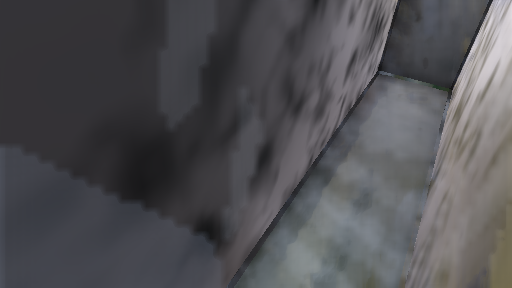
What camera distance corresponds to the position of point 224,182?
14.6 centimetres

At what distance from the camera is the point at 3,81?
0.06m

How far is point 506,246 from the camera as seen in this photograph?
0.08m

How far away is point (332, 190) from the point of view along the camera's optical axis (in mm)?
268

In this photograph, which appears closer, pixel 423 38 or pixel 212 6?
pixel 212 6

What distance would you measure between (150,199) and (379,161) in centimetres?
24.1

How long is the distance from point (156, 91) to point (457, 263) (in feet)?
0.37

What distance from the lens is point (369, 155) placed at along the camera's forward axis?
0.31 meters

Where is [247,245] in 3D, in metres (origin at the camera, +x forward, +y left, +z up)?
(0.206, 0.005, -0.061)

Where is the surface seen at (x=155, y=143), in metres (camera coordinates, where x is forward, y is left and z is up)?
(0.096, 0.028, 0.000)

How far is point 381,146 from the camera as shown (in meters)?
0.32

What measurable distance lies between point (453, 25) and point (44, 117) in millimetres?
423

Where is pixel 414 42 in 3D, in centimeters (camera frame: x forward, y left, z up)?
(40.4, -18.8, 12.0)

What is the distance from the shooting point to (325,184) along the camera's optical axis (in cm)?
27.3

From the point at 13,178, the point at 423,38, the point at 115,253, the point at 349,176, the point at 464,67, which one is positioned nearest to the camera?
the point at 13,178

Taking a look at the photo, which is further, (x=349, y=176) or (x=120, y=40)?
(x=349, y=176)

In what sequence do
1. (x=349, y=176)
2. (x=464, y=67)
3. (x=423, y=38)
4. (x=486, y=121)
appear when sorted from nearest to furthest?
(x=486, y=121), (x=349, y=176), (x=464, y=67), (x=423, y=38)

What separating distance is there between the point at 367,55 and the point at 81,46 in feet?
1.04

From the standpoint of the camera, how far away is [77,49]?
6.5cm

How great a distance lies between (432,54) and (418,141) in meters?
0.14

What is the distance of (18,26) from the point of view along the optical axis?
0.181 feet

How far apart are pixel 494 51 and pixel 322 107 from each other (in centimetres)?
11.1

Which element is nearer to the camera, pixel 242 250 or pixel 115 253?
pixel 115 253
